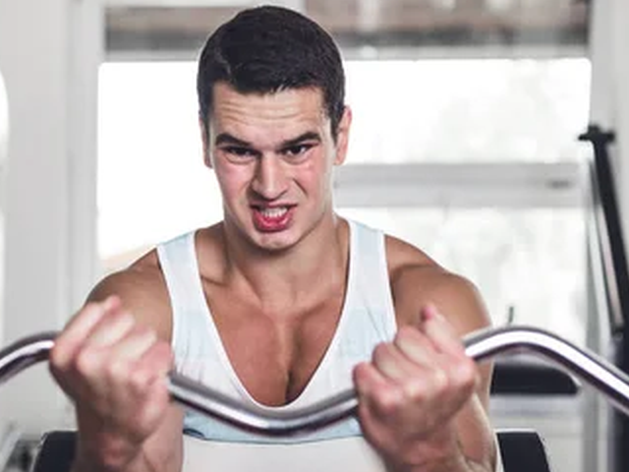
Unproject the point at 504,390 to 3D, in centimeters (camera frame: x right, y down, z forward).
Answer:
(50, 41, 316)

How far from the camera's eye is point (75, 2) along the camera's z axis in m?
3.87

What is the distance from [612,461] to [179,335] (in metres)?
1.91

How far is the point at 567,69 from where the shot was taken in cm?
392

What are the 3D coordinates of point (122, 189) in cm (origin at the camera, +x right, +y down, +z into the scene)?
(-63, -15, 390)

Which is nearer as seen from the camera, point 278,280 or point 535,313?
point 278,280

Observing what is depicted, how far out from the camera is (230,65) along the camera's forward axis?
1.58m

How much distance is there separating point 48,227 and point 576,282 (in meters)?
1.70

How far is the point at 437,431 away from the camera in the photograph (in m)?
1.11

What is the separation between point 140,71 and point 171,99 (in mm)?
140

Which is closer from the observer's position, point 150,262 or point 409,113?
point 150,262

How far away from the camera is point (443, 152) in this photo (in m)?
3.89

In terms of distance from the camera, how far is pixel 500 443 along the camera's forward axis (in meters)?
1.75

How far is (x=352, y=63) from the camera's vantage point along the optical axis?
12.8 ft

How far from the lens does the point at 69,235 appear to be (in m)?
3.83

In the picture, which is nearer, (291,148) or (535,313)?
(291,148)

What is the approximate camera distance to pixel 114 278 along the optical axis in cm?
161

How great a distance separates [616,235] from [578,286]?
0.79m

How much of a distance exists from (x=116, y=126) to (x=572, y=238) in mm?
1535

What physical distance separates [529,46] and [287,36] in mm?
2460

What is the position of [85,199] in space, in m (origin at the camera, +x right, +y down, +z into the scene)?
(-0.74, -0.12, 3.86)
